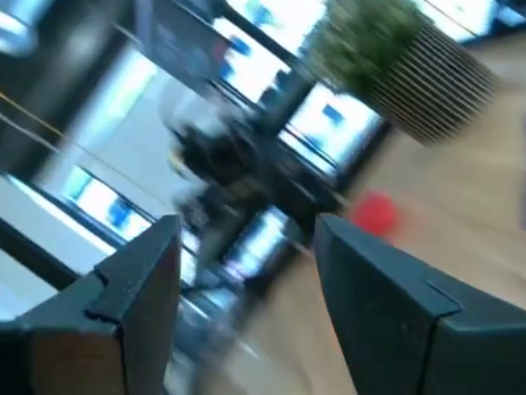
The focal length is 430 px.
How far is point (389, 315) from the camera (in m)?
0.071
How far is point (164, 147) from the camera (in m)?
3.641
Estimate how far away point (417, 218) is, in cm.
50.6
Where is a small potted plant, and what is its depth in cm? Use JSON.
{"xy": [384, 58], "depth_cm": 52.6}
